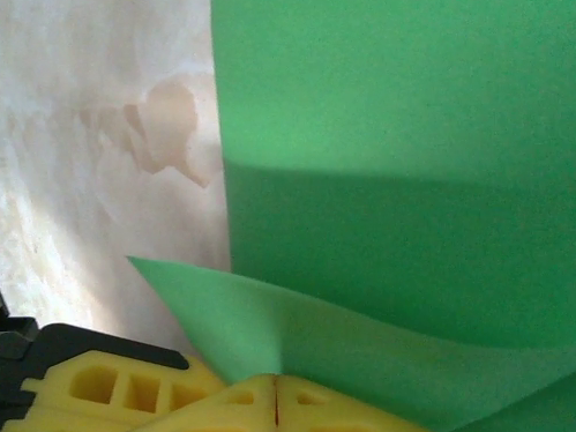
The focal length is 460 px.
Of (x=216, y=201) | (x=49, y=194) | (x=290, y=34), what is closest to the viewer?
(x=290, y=34)

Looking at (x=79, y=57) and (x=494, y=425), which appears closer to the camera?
(x=494, y=425)

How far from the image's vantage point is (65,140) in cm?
18.4

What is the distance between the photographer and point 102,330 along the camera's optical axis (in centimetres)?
19.4

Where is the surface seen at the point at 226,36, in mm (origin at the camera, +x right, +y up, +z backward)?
(-14, 41, -104)

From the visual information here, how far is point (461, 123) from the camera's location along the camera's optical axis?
7.1cm

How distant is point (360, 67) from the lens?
0.265 ft

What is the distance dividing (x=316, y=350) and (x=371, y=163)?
0.118ft

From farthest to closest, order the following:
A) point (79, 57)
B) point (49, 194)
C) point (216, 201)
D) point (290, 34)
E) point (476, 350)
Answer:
point (49, 194)
point (79, 57)
point (216, 201)
point (290, 34)
point (476, 350)

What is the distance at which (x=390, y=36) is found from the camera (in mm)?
76

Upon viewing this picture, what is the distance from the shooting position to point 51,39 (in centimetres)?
17.5

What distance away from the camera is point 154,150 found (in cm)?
13.6

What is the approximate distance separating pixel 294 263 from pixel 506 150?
0.164 feet

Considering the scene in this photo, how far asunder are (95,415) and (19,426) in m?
0.015

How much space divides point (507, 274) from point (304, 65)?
0.173ft

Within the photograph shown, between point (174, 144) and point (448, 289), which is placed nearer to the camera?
point (448, 289)

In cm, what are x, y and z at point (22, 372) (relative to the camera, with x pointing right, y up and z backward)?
(-6.2, -3.7, -10.3)

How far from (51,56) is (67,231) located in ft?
0.245

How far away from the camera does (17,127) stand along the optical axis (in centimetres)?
22.5

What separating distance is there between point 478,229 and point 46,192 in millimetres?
202

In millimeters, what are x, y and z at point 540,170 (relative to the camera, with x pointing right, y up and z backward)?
(35, 6, -64)

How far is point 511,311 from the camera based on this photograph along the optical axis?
69 mm

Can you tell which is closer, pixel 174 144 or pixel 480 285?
pixel 480 285
